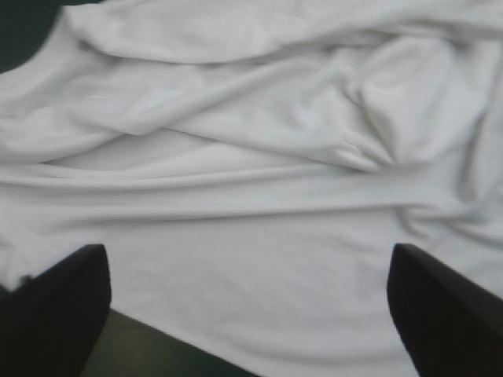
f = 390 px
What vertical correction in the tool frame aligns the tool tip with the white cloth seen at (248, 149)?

Down 28 mm

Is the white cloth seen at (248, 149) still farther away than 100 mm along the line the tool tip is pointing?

Yes

